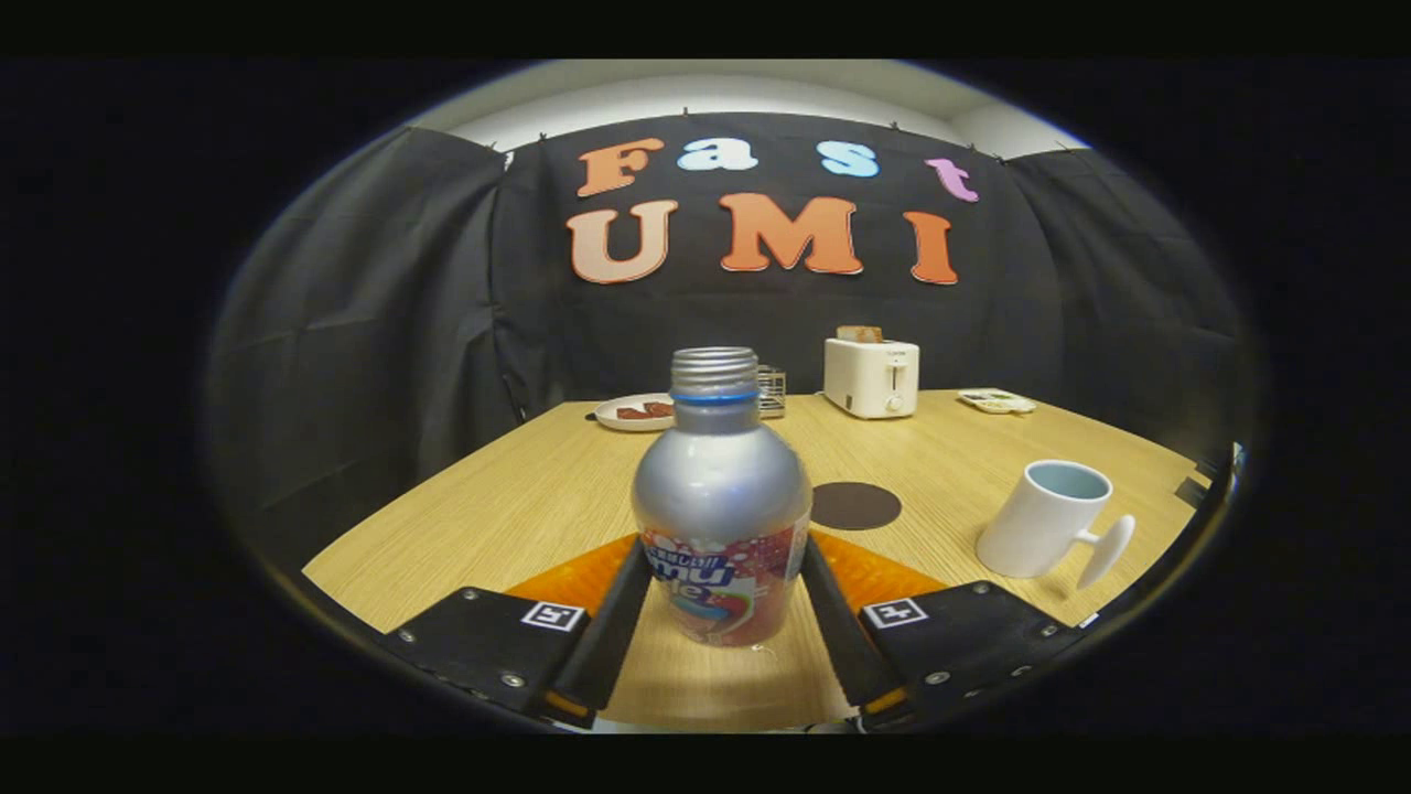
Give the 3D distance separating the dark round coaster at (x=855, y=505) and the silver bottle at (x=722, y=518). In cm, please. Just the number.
20.7
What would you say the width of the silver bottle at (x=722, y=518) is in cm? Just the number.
6.0
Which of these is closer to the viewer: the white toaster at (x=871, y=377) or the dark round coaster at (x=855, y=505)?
dark round coaster
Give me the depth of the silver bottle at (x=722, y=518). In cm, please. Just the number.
10.5
